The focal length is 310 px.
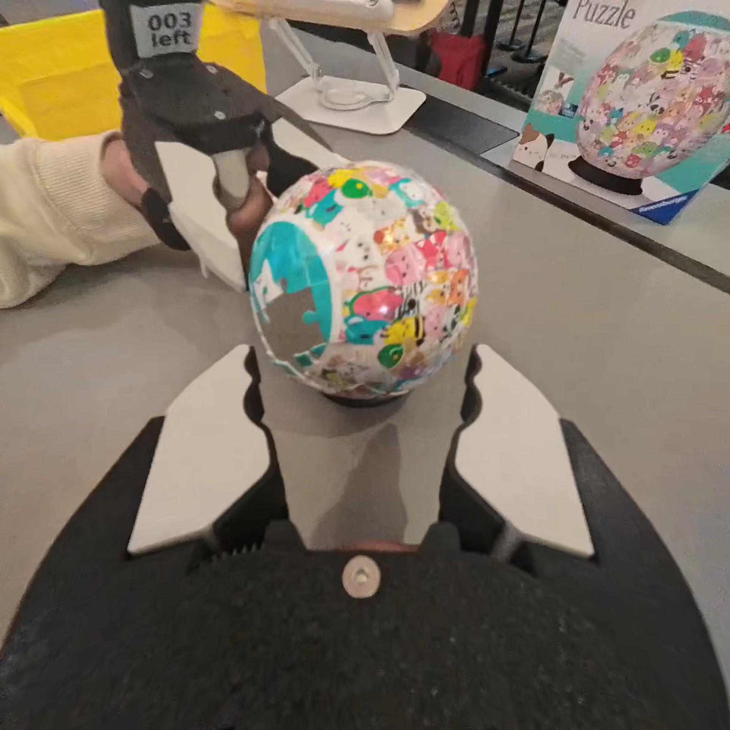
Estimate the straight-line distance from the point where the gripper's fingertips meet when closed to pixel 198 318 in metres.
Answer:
0.190

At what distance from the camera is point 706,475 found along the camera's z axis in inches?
7.55

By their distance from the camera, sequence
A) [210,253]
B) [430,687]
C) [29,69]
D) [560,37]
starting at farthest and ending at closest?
1. [29,69]
2. [560,37]
3. [210,253]
4. [430,687]

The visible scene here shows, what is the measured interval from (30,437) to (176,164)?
0.207 meters

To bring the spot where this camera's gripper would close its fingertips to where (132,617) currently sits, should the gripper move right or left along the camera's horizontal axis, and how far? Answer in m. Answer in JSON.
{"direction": "left", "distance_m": 0.035}

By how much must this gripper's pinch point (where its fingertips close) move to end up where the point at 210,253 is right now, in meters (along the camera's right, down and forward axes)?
(-0.081, -0.049, 0.018)

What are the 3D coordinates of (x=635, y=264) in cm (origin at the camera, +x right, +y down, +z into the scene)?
(25.8, -9.6, 29.2)

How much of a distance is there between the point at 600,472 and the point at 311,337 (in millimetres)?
105

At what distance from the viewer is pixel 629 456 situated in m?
0.199

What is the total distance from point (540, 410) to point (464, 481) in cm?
3.7

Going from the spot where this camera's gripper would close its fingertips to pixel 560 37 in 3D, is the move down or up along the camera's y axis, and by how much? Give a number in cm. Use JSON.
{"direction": "up", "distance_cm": 31.1}

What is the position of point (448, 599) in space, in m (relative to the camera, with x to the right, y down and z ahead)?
(0.013, 0.036, 0.047)

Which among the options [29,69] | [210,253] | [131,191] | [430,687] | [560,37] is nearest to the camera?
[430,687]

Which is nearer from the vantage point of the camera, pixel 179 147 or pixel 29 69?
pixel 179 147

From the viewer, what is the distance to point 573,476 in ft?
0.229

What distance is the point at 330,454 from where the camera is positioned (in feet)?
0.661

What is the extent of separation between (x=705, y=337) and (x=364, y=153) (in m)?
0.415

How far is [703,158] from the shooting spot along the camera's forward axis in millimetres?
275

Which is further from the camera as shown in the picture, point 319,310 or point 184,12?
point 184,12

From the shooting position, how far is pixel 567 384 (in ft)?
0.744

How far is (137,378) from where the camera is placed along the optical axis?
0.763ft

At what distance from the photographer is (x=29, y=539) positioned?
0.177 meters

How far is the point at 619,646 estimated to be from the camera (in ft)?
0.148

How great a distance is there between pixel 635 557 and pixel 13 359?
379 mm

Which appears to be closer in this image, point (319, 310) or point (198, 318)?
point (319, 310)

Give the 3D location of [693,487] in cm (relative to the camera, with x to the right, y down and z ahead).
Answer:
(20.2, 7.5, 18.8)

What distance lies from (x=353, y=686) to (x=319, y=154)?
0.250 meters
